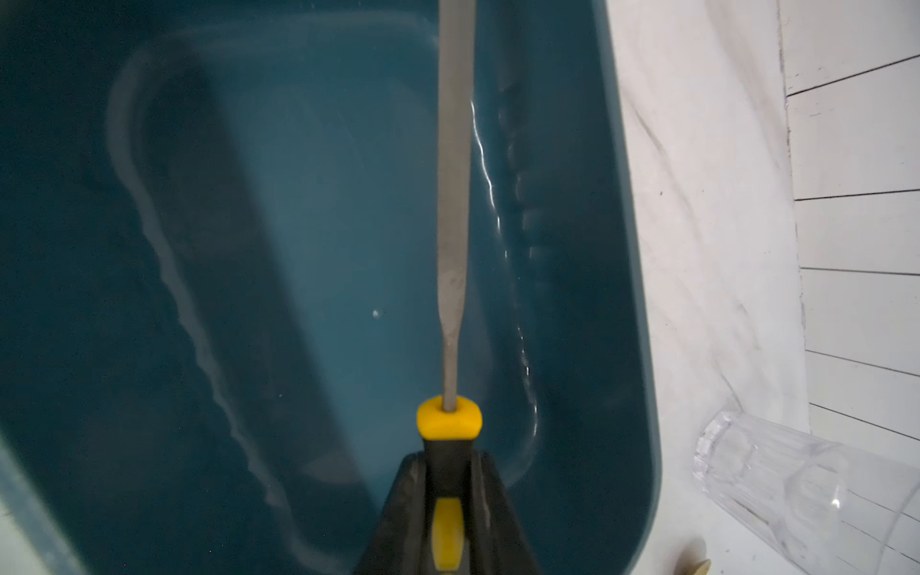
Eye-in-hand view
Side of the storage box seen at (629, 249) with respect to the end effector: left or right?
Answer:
right
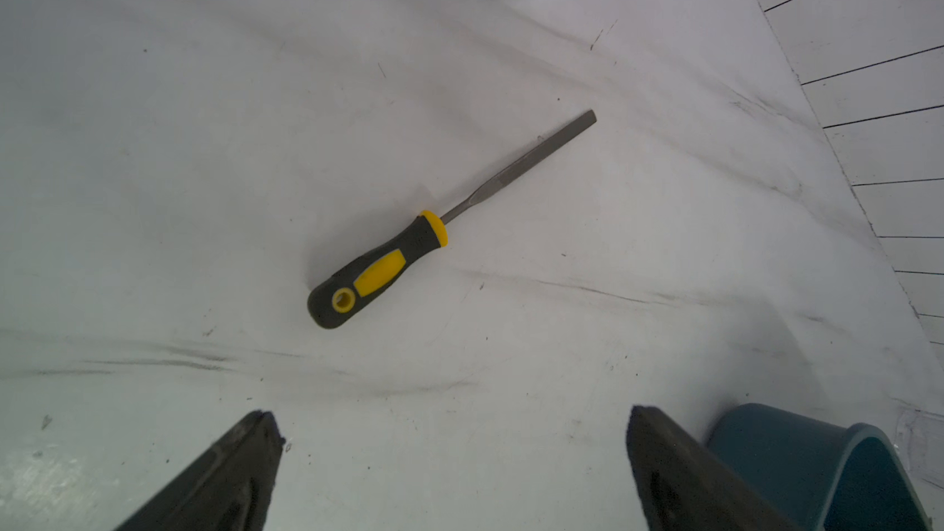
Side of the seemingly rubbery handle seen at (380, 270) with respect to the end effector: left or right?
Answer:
left
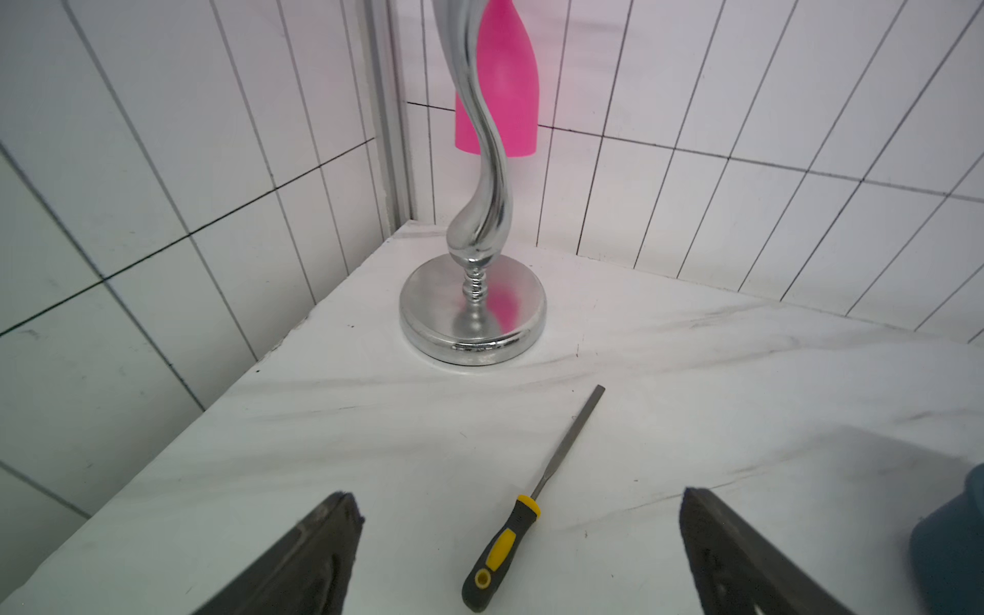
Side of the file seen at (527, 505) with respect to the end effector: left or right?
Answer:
right
